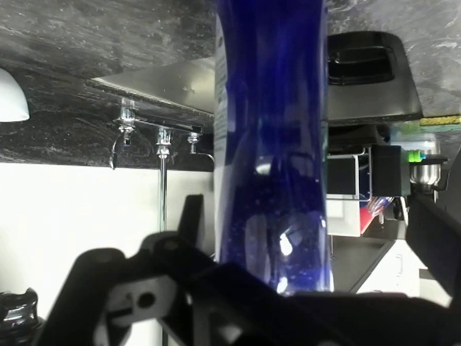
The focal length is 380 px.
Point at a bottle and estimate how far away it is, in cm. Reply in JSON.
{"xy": [272, 72], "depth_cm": 15.2}
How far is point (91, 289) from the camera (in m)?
0.093
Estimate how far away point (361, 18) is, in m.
0.287
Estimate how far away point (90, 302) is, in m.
0.089
